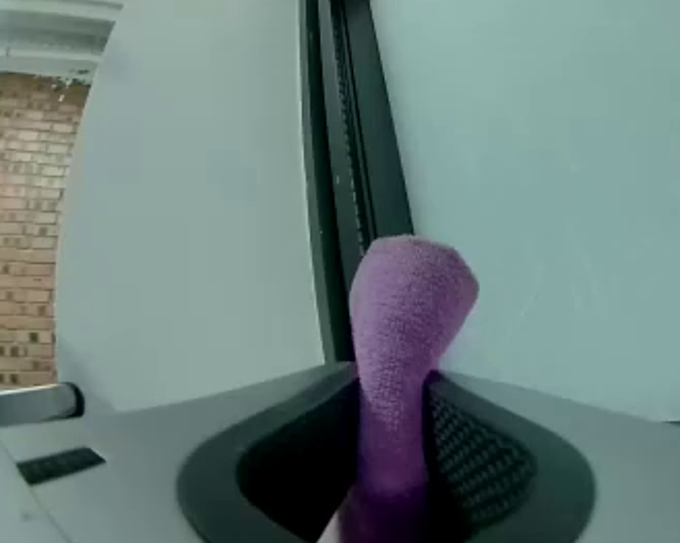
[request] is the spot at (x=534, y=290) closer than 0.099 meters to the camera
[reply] no
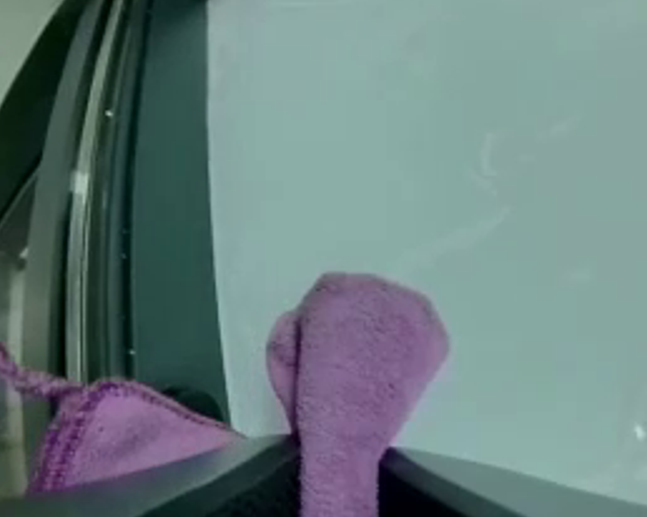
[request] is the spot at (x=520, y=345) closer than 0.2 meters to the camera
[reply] yes
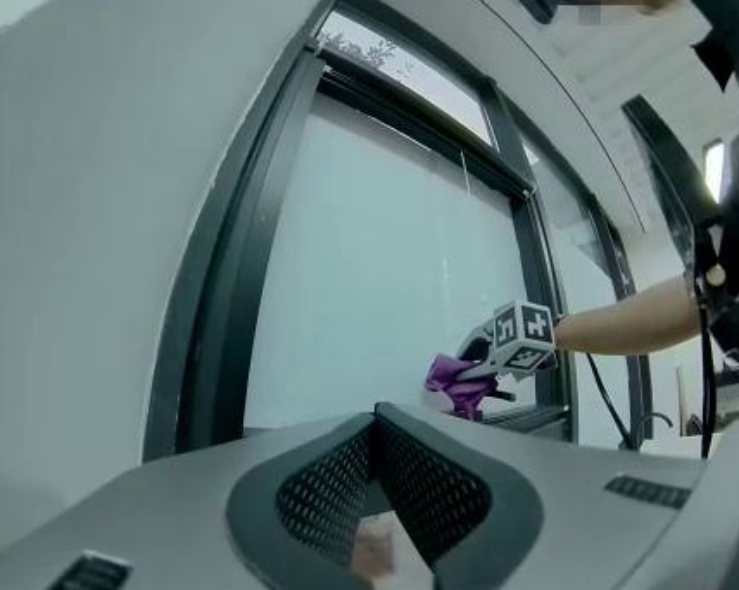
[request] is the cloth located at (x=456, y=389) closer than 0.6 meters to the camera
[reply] yes
